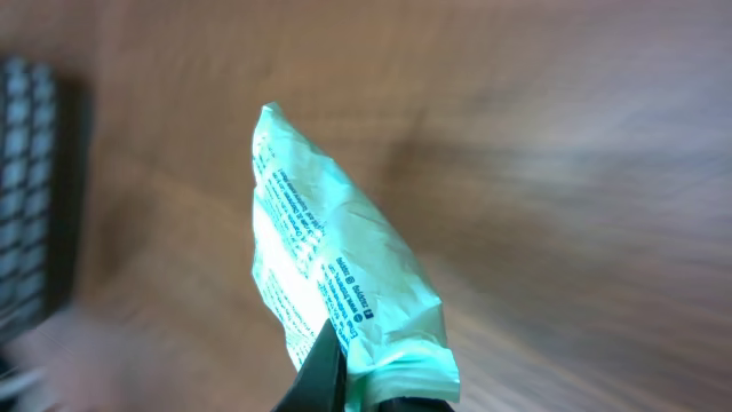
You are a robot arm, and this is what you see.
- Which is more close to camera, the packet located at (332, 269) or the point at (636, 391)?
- The packet located at (332, 269)
